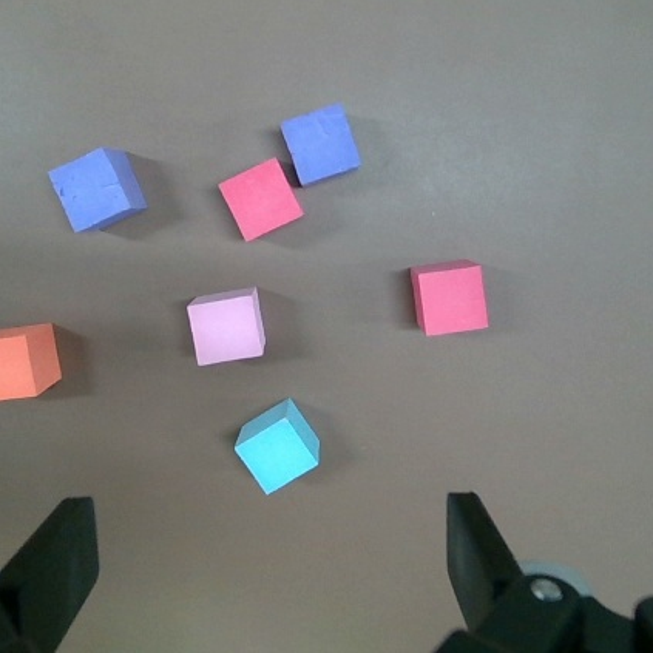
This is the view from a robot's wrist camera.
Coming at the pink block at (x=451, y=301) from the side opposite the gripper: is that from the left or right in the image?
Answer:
Right.
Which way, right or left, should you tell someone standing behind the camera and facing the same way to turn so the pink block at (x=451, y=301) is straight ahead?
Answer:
Right.
